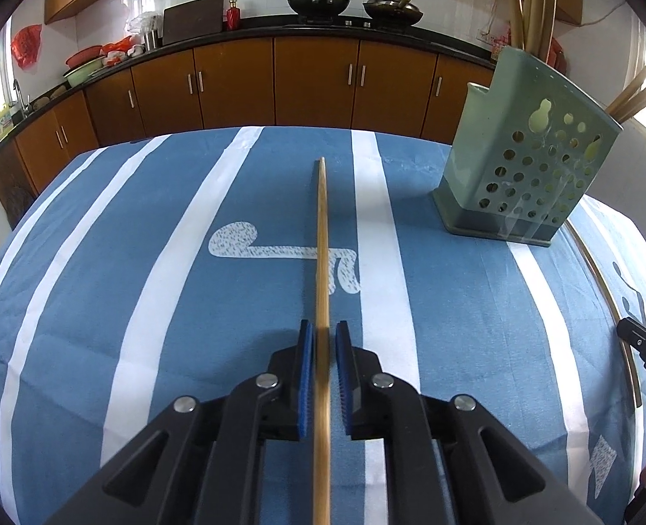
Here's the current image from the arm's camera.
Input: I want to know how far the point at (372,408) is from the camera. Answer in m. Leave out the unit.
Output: 0.071
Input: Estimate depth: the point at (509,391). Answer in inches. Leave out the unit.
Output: 4.3
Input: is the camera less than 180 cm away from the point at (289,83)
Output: Yes.
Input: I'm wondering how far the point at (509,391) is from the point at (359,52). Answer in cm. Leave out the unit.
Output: 129.4
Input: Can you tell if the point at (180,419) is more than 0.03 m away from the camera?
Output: Yes.
